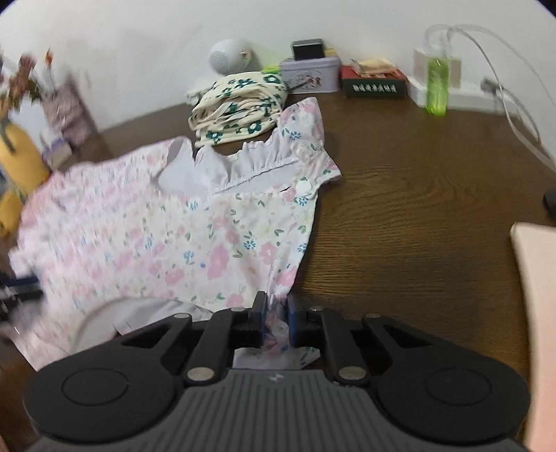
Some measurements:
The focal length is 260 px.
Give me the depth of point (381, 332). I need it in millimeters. 74 millimeters.
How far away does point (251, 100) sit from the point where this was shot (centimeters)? 32.0 centimeters, roughly.
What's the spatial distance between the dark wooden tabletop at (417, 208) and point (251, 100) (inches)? Roughly 9.9 inches in a straight line.
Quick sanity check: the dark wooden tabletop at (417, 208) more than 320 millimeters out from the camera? no
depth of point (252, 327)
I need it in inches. That's 3.5 inches.
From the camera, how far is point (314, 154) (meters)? 0.233 meters.
